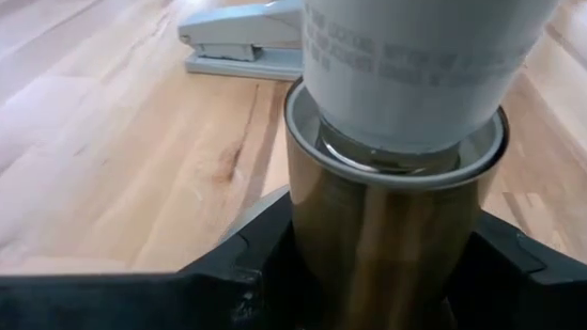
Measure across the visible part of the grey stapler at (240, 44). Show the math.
True span ≈ 4.3 cm
Endpoints: (239, 5), (241, 76)
Apparent span = √((241 - 239)² + (76 - 5)²) = 71 px
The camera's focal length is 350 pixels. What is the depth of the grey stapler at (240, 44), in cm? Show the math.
Distance from the camera = focal length × true span / apparent span = 350 × 4.3 / 71 = 21.2 cm
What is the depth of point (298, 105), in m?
0.07
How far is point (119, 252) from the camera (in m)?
0.13
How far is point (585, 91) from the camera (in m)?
0.22
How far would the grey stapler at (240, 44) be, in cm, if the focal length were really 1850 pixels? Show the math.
Distance from the camera = focal length × true span / apparent span = 1850 × 4.3 / 71 = 112.0 cm
